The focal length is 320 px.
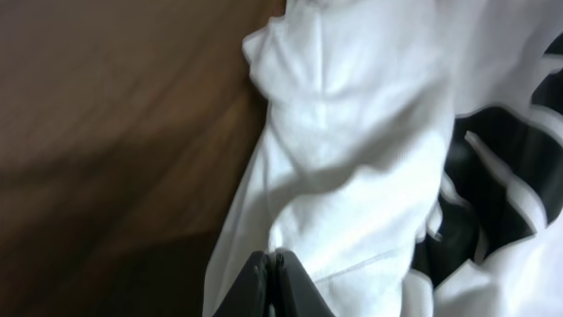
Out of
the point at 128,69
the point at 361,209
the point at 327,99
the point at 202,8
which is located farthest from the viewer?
the point at 202,8

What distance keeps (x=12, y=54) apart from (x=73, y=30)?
37mm

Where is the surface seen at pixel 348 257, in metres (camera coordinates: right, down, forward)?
(0.024, 0.036, 0.116)

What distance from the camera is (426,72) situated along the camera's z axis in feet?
0.507

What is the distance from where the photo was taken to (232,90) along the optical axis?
0.178 meters

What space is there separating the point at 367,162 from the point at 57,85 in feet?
0.562

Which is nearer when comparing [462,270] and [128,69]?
[462,270]

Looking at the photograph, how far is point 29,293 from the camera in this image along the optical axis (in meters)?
0.117

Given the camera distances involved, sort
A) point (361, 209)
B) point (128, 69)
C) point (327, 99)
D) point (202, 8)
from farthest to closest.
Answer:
point (202, 8), point (128, 69), point (327, 99), point (361, 209)

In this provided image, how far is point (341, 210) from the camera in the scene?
116 mm

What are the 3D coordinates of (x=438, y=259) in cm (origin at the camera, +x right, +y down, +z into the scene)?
(6.2, 4.0, 12.7)

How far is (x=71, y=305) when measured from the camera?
116 millimetres

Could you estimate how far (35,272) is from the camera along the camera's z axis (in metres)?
0.121

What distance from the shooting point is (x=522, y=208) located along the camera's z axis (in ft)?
0.411

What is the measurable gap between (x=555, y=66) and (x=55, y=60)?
26.8cm

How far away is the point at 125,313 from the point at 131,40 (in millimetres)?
158

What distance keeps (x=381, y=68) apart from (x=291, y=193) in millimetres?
75

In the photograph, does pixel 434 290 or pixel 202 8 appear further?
pixel 202 8

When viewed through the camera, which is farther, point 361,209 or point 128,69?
point 128,69

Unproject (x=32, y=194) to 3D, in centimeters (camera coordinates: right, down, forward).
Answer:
(-11.1, 1.6, 13.8)

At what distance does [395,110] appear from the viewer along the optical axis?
0.144m

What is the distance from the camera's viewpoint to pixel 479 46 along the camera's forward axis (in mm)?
186

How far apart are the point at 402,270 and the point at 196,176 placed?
9.6cm
